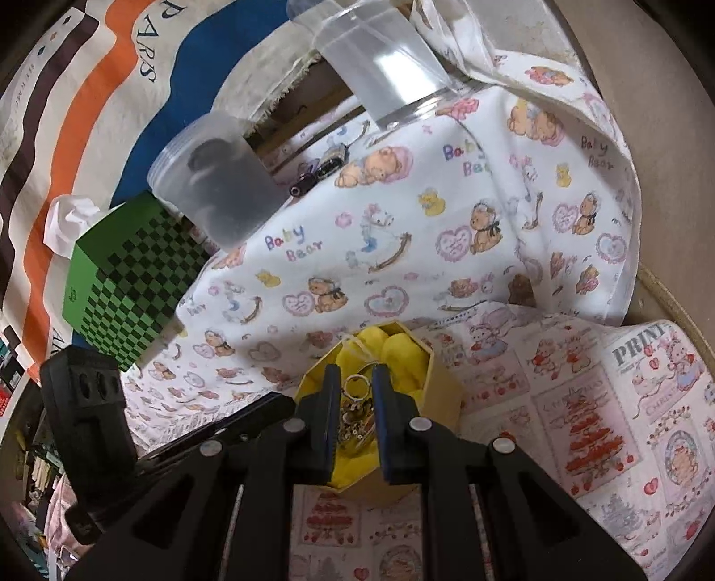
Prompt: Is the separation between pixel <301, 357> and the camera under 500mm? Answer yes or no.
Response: yes

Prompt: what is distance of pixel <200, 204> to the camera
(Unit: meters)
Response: 0.185m

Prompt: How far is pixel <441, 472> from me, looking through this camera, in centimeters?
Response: 5.5cm

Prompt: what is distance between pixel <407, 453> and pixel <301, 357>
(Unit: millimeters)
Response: 207mm

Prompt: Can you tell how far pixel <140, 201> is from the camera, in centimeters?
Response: 23.6cm

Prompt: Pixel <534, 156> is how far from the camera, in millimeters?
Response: 131mm

